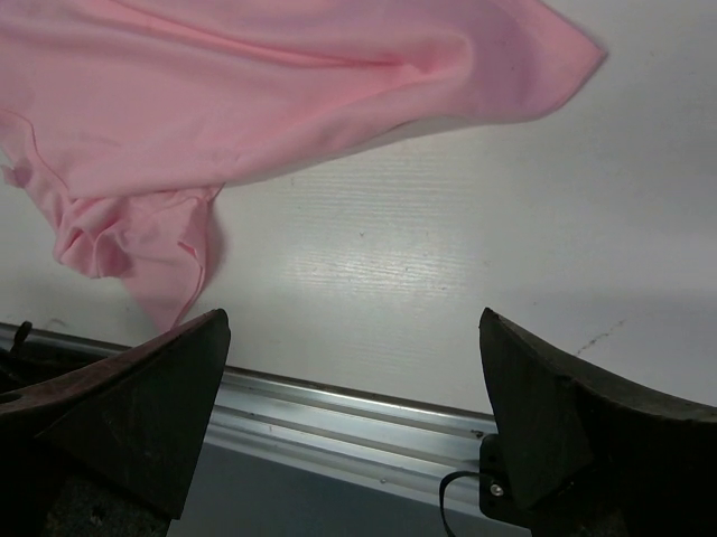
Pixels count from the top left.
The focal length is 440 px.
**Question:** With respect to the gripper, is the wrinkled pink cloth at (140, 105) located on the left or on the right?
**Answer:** Left.

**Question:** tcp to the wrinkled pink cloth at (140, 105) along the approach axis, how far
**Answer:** 11.9 in.

